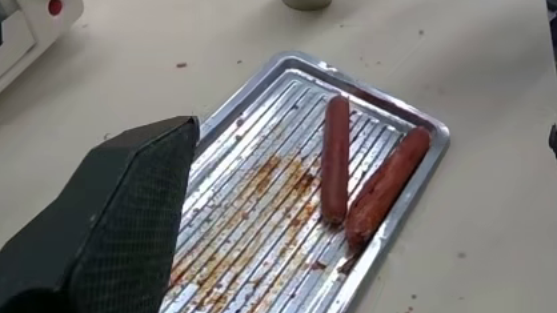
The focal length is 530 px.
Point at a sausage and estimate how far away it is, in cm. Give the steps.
Pixel: (384, 187)
Edges: (369, 177), (398, 196)
Span in the image = sqrt((398 - 369)^2 + (196 - 177)^2) = 35 px
Physical span ≈ 2.1 cm
Depth = focal length * physical span / span in the image = 530 * 2.1 / 35 = 31.8 cm
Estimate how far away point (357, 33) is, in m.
0.450
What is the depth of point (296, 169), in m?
0.337
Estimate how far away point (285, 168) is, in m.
0.337
